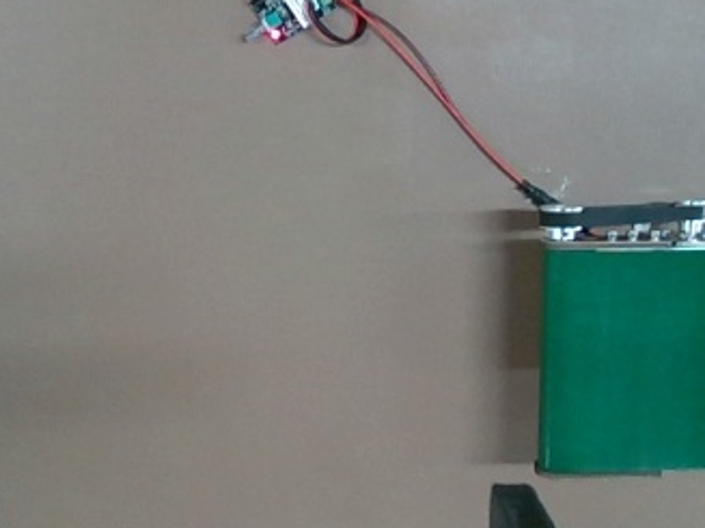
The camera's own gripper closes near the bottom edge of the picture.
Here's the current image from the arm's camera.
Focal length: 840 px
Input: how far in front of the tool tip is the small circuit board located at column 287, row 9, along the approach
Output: 424 millimetres.
